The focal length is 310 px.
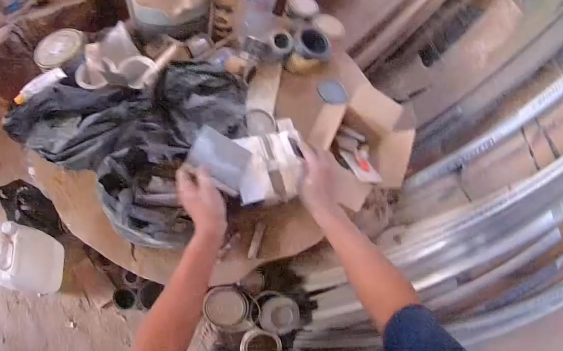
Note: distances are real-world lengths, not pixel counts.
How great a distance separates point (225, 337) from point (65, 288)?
806 mm

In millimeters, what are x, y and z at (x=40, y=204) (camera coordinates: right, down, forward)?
(-1063, 171, 1074)

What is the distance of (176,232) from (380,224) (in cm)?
75.0

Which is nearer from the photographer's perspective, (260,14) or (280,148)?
(280,148)

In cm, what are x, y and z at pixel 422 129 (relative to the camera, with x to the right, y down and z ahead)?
(55.8, -16.1, 111.0)

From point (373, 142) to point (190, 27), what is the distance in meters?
0.619

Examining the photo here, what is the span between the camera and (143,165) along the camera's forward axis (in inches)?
23.52

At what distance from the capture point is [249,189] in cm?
65.7

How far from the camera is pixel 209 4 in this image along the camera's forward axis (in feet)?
2.414

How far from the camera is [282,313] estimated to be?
3.929ft

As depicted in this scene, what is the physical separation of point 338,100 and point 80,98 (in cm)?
76.6

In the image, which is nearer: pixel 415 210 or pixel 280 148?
pixel 280 148

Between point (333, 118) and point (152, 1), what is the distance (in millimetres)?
557

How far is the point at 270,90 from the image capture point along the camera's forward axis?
91.7 cm

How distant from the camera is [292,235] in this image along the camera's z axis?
31.91 inches

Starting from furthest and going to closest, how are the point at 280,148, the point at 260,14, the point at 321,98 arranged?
the point at 321,98
the point at 260,14
the point at 280,148

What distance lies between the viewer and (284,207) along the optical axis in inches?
30.61

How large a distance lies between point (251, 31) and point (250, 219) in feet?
1.761

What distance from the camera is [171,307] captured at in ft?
1.281

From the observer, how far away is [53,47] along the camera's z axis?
607 millimetres

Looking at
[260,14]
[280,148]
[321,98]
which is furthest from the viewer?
[321,98]

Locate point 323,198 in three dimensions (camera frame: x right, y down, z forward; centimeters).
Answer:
(7.5, 4.1, 54.7)

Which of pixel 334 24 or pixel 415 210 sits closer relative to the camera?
pixel 334 24
